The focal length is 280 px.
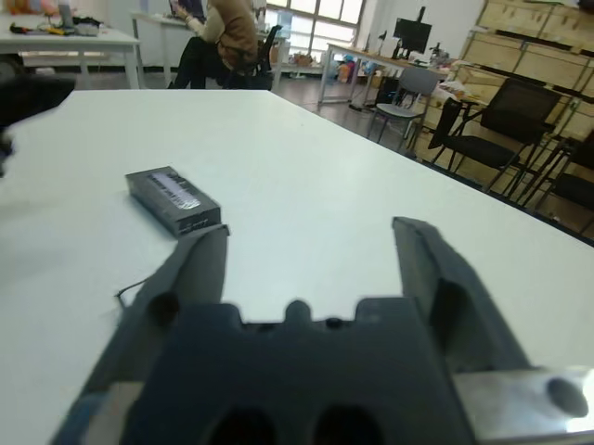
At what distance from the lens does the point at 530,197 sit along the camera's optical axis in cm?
215.1

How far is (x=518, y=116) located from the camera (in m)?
2.059

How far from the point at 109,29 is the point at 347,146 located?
1518mm

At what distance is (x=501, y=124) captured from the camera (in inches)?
84.43

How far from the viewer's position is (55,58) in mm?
2340

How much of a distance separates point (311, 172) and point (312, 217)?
150mm

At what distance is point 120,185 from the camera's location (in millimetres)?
351

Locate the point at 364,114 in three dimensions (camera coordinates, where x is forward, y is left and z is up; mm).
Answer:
(3566, -750, 1601)

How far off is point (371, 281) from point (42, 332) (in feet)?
0.920

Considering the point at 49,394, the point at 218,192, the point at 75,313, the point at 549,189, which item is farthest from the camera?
the point at 549,189

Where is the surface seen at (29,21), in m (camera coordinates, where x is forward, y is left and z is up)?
(1.247, 1.360, 1.063)

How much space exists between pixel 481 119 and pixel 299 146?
2328mm

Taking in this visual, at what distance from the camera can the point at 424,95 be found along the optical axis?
245.4 cm

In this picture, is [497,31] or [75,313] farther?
[497,31]

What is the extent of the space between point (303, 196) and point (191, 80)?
229.1 cm

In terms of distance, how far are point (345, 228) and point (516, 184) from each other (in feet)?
8.221

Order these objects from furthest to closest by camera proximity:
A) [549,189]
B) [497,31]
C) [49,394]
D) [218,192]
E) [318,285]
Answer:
[497,31], [549,189], [218,192], [318,285], [49,394]

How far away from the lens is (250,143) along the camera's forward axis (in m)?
0.559

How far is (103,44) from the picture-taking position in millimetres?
1143

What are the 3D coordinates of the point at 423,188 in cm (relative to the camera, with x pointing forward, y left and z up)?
(54.3, -23.1, 9.7)

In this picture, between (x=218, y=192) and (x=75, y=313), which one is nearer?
(x=75, y=313)

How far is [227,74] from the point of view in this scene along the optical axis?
7.172 ft

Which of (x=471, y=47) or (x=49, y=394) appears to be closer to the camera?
(x=49, y=394)
